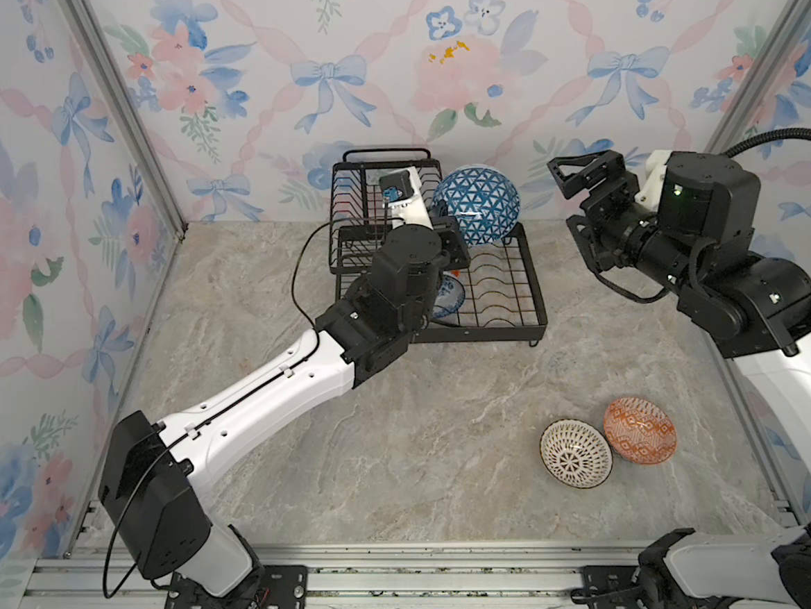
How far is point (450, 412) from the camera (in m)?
0.937
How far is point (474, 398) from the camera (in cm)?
95.5
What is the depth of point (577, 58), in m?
0.947
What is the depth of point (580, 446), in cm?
87.5
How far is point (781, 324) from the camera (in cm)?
40.5
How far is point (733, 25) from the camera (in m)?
0.898
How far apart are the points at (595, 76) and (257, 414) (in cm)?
87.7
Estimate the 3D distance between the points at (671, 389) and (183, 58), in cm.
108.5
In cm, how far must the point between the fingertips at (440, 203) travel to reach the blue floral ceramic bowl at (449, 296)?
37.2
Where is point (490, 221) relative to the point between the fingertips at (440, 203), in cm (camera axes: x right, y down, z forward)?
7.0, 2.4, 0.6
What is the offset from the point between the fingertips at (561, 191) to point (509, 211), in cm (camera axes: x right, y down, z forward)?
-5.0, 1.7, 6.0
